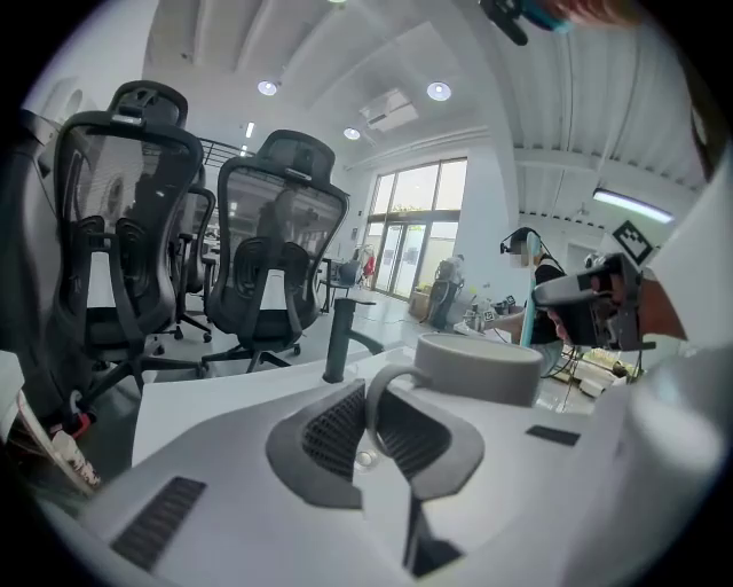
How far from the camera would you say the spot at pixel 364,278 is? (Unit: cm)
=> Approx. 550 cm
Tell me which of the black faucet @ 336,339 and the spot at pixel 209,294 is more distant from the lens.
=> The spot at pixel 209,294
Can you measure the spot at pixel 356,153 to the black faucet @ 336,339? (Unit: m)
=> Approx. 7.57 m
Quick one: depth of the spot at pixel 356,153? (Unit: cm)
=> Approx. 548 cm
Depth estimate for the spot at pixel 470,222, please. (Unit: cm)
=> Approx. 336 cm
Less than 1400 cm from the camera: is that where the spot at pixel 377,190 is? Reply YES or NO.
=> YES
